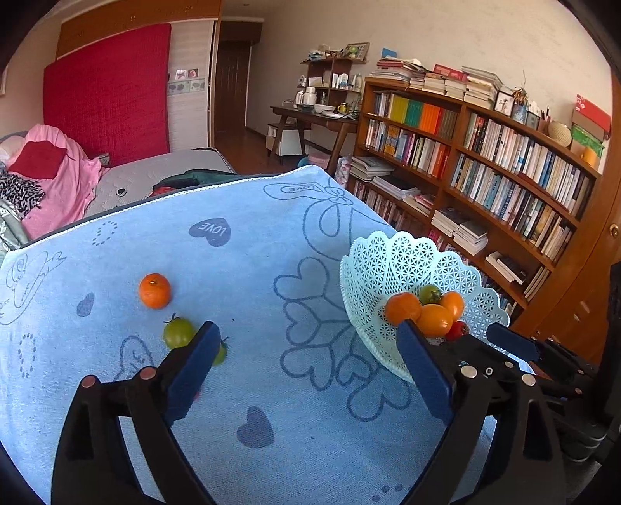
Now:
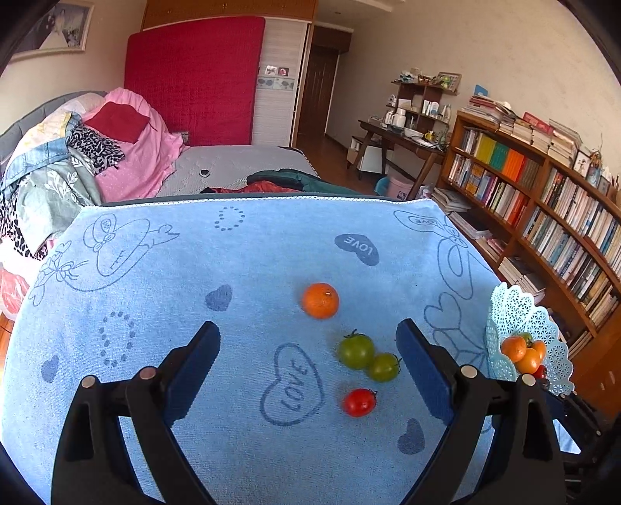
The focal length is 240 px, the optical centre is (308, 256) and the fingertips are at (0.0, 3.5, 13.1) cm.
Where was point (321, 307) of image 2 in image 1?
[150, 297]
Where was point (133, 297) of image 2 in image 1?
[34, 319]
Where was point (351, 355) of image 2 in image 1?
[171, 340]
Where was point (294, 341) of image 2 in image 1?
[136, 333]
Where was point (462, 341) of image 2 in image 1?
[328, 310]
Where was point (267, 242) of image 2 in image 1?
[128, 247]
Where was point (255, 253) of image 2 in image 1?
[116, 259]
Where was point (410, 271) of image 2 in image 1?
[264, 242]
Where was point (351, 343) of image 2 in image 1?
[170, 328]
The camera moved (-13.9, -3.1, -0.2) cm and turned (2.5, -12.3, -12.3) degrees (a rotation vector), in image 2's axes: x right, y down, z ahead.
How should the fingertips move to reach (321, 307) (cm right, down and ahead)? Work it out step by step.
Match in image 1: (150, 297)
Lens distortion: too large to triangulate
Estimated depth ≈ 24.4 cm
Right of the camera = (x − centre x) × depth / focal length = (321 − 308) × 24.4 / 240 = 1.3 cm
Down from the camera = (y − centre y) × depth / focal length = (307 − 256) × 24.4 / 240 = 5.2 cm
Offset = (right, down, depth) − fingertips = (1.3, 5.2, 24.4) − (0.0, 3.5, 13.1) = (1.3, 1.7, 11.3) cm
Would closing now pinch that exact spot? no
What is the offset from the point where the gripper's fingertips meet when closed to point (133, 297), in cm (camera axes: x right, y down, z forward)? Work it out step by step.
Match in image 1: (34, 319)
Lens distortion: too large to triangulate
Estimated depth ≈ 22.2 cm
Right of the camera ≈ -20.4 cm
Down from the camera ≈ 4.8 cm
Offset = (right, down, depth) − fingertips = (-20.4, 4.8, 22.2) − (0.0, 3.5, 13.1) = (-20.4, 1.3, 9.1) cm
Would closing now pinch that exact spot? no
